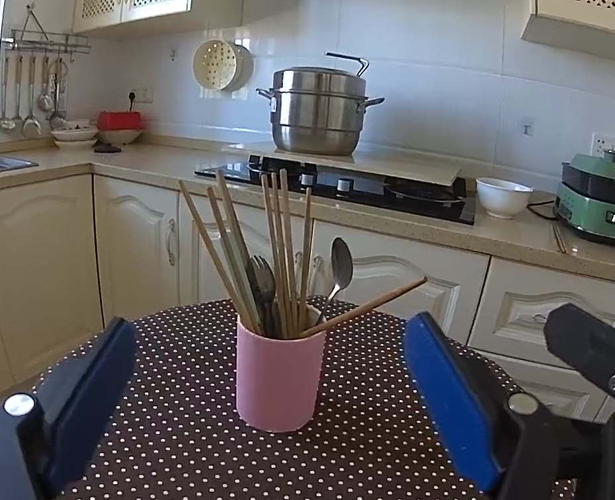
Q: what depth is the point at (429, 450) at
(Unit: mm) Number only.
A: 358
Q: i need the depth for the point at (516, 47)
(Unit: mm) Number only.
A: 1083
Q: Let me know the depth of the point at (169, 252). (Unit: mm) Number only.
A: 1158
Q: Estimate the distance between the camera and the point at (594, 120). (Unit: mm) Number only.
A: 1037
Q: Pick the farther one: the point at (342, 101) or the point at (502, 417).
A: point at (342, 101)
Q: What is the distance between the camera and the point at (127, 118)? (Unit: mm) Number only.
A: 1669
